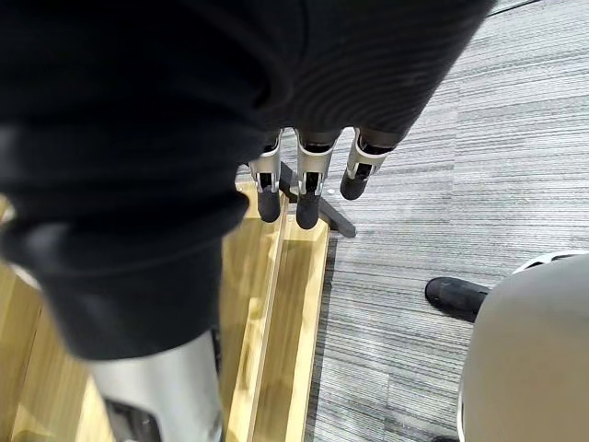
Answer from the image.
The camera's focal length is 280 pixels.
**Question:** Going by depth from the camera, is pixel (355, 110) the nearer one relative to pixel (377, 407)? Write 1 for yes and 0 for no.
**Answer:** 1

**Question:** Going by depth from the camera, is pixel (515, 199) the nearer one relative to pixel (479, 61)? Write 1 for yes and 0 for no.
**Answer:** 1

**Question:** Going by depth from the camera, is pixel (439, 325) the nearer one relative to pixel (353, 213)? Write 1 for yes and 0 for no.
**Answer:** 1

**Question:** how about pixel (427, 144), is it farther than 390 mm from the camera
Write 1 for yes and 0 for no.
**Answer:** 1

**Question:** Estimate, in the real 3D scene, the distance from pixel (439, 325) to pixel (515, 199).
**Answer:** Roughly 257 mm

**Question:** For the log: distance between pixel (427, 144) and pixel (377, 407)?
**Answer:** Roughly 519 mm

